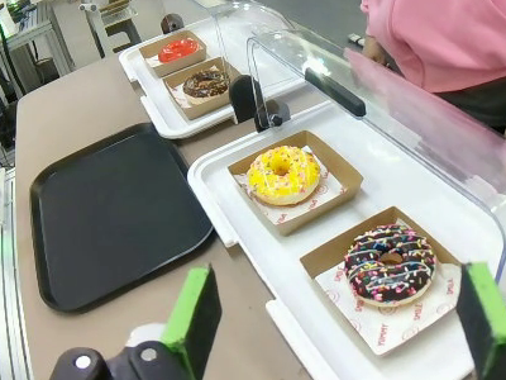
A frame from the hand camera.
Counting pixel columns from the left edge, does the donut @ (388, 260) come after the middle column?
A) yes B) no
A
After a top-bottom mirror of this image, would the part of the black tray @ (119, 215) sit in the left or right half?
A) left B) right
A
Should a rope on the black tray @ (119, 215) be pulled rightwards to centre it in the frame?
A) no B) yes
B
